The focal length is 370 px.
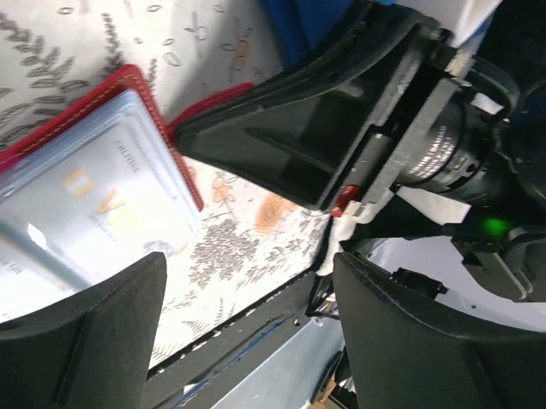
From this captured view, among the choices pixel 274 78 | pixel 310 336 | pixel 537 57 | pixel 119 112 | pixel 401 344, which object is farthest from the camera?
pixel 310 336

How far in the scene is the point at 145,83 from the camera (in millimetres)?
161

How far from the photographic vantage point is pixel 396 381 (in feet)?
0.281

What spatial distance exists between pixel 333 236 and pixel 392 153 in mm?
270

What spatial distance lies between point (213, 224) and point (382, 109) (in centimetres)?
13.7

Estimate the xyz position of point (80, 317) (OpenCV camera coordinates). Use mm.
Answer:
(-42, 25, 77)

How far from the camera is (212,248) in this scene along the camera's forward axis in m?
0.266

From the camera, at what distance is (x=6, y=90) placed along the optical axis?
12.1cm

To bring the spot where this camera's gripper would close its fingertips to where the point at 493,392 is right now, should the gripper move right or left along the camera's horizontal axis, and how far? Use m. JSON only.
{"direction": "right", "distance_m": 0.043}

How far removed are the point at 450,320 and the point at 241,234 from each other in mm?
222

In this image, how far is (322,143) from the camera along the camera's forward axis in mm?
186

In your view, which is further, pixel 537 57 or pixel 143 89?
pixel 537 57

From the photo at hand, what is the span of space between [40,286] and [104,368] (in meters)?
0.088

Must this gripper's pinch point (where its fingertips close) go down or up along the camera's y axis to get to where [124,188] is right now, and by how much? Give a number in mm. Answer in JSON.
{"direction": "up", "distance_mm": 27}

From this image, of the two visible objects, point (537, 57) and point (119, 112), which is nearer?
point (119, 112)

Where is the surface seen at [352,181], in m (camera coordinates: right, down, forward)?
(0.040, -0.012, 0.188)

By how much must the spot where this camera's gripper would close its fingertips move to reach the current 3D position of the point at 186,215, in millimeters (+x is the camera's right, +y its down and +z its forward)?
(-38, -15, 49)

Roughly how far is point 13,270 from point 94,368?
3.37 inches

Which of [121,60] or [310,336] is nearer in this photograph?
[121,60]

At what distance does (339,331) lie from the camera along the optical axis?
796 millimetres

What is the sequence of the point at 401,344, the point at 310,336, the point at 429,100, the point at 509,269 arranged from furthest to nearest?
the point at 310,336 → the point at 509,269 → the point at 429,100 → the point at 401,344

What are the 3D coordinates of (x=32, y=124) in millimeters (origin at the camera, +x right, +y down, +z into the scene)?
(-90, -30, 132)

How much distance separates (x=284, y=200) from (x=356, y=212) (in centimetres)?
13.4

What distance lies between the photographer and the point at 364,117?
172mm

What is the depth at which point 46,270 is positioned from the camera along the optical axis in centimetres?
14.9

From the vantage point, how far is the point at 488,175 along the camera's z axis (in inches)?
8.41

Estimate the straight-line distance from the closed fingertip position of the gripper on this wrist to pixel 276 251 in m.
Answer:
0.212
